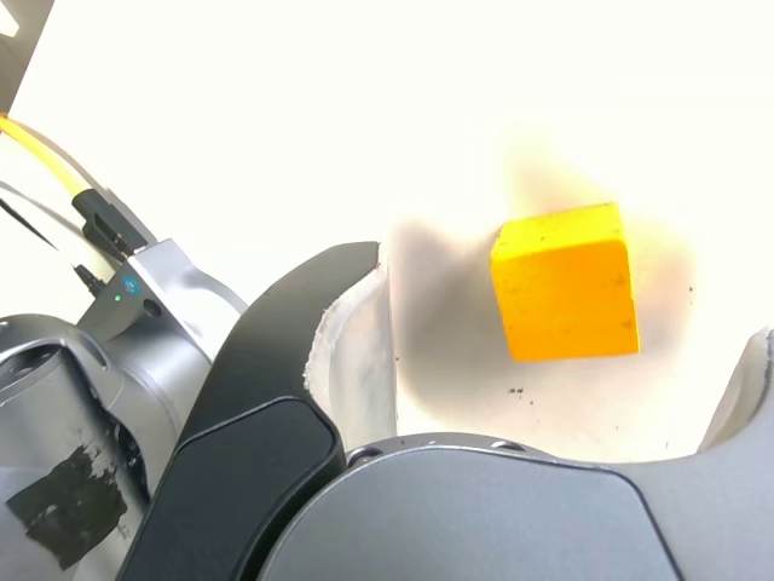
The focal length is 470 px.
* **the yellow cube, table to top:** 4 cm.
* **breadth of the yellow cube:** 4 cm.
